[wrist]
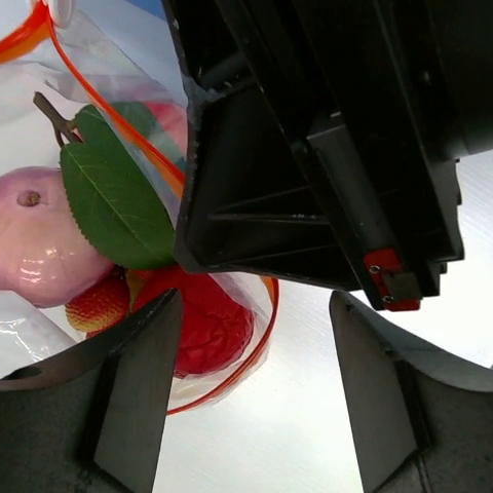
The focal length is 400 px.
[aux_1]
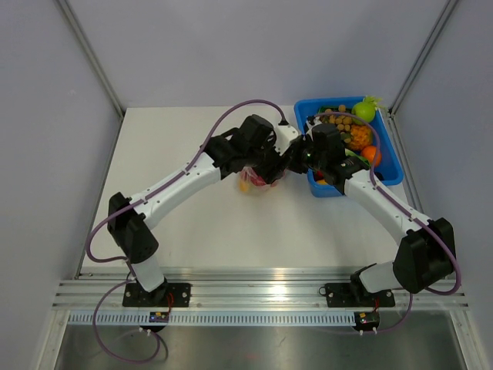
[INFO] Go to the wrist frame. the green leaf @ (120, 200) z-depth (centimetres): 18.6
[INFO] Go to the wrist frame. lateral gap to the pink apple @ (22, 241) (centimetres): left 10.9
